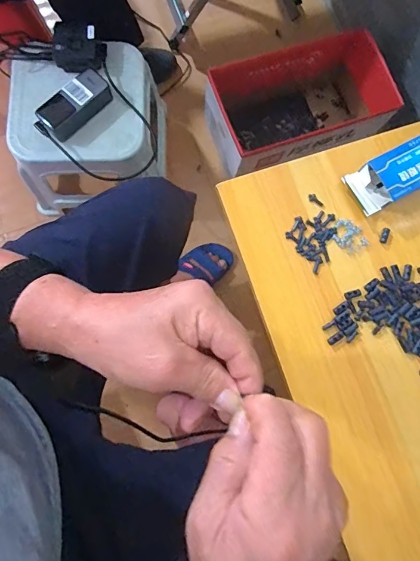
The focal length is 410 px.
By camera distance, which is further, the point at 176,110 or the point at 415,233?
the point at 176,110

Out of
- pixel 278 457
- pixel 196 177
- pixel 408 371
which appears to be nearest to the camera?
pixel 278 457

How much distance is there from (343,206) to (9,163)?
0.904 metres

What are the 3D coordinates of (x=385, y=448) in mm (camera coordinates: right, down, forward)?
(189, 176, 466)

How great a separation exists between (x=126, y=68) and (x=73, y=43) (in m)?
0.102

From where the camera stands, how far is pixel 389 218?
489mm

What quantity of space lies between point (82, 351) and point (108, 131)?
1.961 ft

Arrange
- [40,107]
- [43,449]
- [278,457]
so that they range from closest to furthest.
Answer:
[278,457] < [43,449] < [40,107]

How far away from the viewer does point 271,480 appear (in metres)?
0.213

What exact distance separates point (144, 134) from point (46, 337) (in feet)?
1.874

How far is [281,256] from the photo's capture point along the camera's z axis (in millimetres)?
482

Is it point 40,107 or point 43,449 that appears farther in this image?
point 40,107

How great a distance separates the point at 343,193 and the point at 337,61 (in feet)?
2.062

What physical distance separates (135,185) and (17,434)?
29.7 centimetres

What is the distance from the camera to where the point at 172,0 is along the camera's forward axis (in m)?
1.111

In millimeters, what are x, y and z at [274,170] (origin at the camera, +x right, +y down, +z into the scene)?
(81, -138, 493)

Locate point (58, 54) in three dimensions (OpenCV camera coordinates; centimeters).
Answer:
(-28.1, -42.1, 71.8)

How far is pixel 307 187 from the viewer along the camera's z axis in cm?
49.1

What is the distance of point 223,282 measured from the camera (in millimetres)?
972

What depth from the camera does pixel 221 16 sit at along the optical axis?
3.534 feet

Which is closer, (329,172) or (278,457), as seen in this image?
(278,457)

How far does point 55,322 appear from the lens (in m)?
0.261

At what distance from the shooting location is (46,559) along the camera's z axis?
34.8 centimetres
